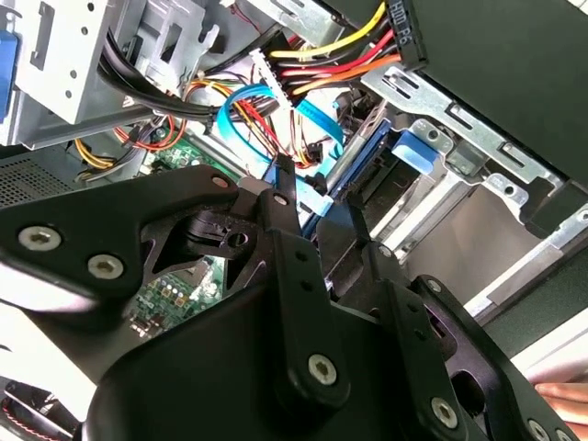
How much distance lies between the spot at <557, 267> and the spot at <369, 408>, point to point, in meters? Return JSON.
Answer:
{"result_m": 0.105}
Tell me the distance from the viewpoint to the spot at <539, 312>. Use meters. Return JSON.
Answer:
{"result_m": 0.138}
Along the viewing direction, how far away is the spot at <369, 408>, in meters? Return JSON.
Answer:
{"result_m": 0.069}
Camera-to-spot at <208, 226> range, in meters? Return JSON.
Answer:
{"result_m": 0.107}
The spot at <557, 267> is further than the spot at <191, 167> by how much, in meters? Return JSON.
Answer:
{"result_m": 0.021}
Depth estimate for the spot at <118, 319>, please. Use meters. Return JSON.
Answer:
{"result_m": 0.067}
The spot at <208, 226> and the spot at <191, 167>: distance, in meters? Return JSON.
Answer:
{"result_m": 0.019}
How far from the camera would you say the spot at <61, 262> is, in meters? Return JSON.
Answer:
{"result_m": 0.063}
